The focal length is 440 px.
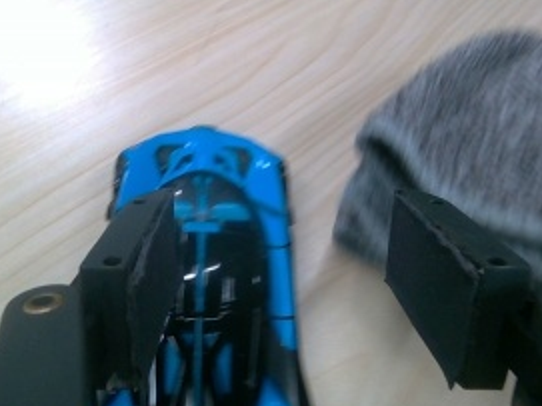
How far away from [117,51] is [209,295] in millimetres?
164

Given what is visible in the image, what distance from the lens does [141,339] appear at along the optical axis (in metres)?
0.07

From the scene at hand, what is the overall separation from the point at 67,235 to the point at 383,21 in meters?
0.23

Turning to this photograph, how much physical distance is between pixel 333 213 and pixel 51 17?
193mm

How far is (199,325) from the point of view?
0.12 metres

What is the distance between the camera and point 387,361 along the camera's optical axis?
15.9 centimetres

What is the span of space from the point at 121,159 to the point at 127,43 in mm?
101

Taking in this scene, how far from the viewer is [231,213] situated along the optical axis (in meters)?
0.15

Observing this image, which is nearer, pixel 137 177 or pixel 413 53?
pixel 137 177

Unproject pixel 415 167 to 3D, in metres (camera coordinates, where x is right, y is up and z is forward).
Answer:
(0.037, 0.009, 0.114)

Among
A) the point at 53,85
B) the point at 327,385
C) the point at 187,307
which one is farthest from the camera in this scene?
the point at 53,85

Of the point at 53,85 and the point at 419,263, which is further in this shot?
the point at 53,85

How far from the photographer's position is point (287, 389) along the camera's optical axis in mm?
122

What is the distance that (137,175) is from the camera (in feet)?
0.52

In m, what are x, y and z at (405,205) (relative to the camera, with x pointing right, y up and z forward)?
(0.026, 0.000, 0.086)

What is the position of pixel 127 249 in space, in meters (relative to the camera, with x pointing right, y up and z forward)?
(-0.025, -0.008, 0.074)

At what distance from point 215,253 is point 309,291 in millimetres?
51

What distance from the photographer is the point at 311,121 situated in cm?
22.0

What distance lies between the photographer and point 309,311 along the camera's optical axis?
0.16 m

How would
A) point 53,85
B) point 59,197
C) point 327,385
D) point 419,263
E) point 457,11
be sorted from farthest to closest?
point 457,11 > point 53,85 > point 59,197 > point 327,385 > point 419,263

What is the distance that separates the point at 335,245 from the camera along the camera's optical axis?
182 millimetres

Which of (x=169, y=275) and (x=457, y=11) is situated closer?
(x=169, y=275)
